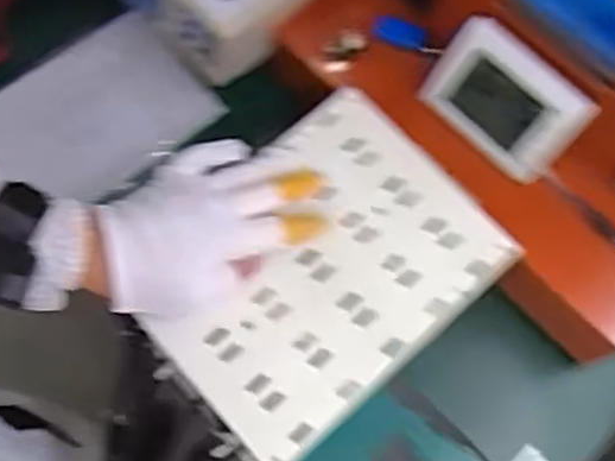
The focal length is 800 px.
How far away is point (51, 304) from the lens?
0.501m

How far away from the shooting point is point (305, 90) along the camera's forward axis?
2.431 ft

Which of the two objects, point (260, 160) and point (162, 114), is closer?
point (260, 160)

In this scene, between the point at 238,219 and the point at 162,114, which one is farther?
the point at 162,114

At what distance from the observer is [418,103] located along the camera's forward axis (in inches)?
27.35

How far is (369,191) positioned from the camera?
586 mm

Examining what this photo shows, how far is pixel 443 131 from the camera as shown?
0.698 meters

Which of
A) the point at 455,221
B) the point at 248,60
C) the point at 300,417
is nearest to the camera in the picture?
the point at 300,417

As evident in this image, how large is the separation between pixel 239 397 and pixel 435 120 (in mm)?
308

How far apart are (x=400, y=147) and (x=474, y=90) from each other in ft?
0.348

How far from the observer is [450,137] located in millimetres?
698

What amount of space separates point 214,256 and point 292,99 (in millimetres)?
274

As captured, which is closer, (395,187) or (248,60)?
(395,187)

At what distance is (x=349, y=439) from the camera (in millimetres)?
681

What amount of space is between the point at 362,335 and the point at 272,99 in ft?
0.944

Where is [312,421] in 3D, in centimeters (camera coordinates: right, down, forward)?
(0.3, 12.5, 53.0)

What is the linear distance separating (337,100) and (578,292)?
28.1cm

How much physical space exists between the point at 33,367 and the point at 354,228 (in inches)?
15.01

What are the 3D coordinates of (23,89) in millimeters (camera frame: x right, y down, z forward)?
(-269, -133, 741)

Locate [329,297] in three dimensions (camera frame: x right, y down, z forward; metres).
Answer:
(0.015, 0.046, 0.557)

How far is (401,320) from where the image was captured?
1.815 ft

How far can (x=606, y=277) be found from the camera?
697 mm

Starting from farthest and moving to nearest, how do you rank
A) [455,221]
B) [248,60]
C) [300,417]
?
[248,60]
[455,221]
[300,417]
